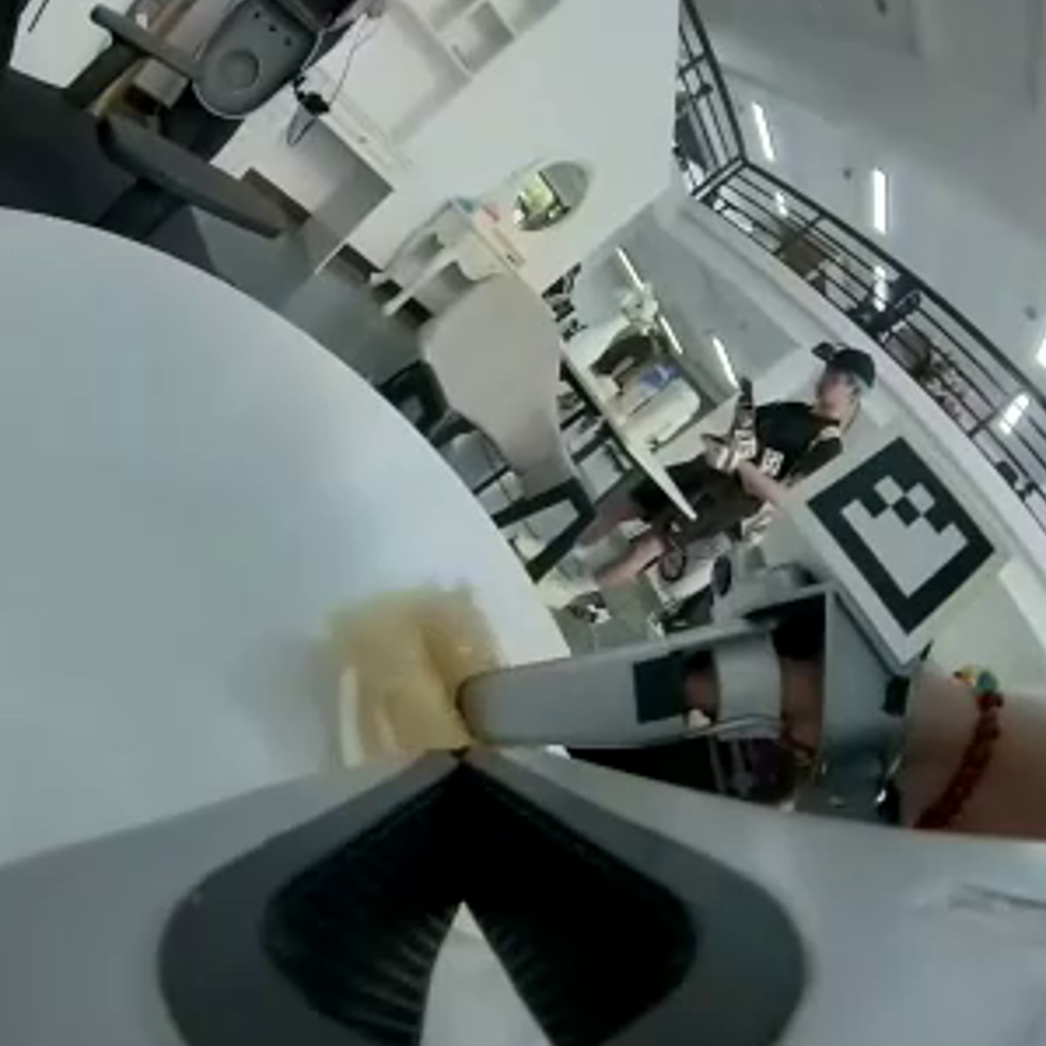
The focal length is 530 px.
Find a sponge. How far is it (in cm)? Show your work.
Position in the image: (404, 666)
Endpoints: (336, 688), (498, 658)
Size in the image = √((498 − 336)² + (688 − 658)²) = 165 px
Real size ≈ 6.3 cm
Distance = focal length × real size ÷ size in the image = 530 × 6.3 ÷ 165 = 20.2 cm
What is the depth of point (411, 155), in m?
2.546
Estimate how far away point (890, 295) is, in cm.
388.1
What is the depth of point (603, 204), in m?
3.297
